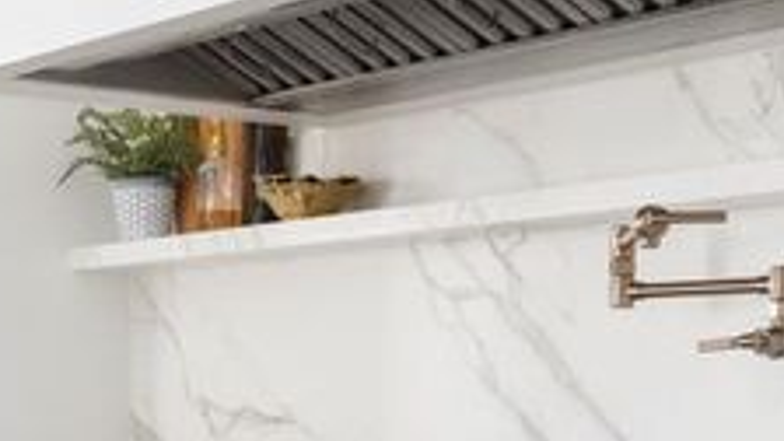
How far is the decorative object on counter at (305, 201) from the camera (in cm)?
303.9
